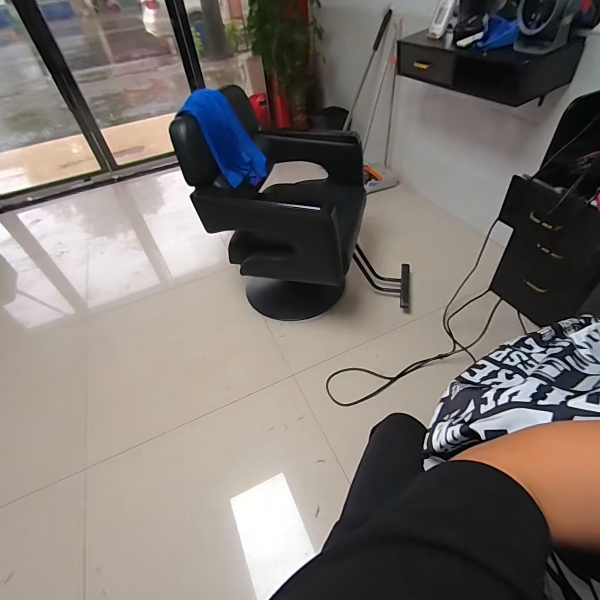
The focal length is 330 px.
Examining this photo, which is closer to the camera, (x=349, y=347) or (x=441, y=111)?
(x=349, y=347)

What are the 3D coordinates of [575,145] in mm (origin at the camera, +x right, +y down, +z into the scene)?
(789, -441, 950)

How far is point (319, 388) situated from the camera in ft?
4.044

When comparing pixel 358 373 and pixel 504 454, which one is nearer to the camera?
pixel 504 454

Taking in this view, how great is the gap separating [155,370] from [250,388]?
1.353ft

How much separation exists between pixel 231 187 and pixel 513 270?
1.064 metres

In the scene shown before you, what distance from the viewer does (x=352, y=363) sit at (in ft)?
4.241

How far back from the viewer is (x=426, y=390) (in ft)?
3.910

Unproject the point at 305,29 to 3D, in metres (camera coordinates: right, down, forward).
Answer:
(0.033, -1.688, 2.072)

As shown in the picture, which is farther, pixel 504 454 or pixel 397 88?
pixel 397 88

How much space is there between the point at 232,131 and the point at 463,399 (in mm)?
1092

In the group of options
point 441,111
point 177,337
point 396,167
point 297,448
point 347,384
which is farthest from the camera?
point 396,167

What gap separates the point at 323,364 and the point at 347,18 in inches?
78.46

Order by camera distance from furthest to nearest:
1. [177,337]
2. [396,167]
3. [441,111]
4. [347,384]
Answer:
[396,167] > [441,111] > [177,337] > [347,384]

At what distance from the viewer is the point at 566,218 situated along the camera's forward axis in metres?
0.937

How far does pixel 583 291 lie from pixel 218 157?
4.133 ft

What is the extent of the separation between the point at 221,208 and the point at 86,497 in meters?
1.019

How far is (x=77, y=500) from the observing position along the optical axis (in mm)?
1031

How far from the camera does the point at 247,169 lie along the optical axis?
3.944 ft

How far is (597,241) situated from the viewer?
0.903 metres

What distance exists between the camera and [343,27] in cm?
197.3

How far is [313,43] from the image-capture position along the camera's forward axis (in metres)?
2.118

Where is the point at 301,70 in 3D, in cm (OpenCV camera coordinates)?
(0.9, -146.9, 212.5)
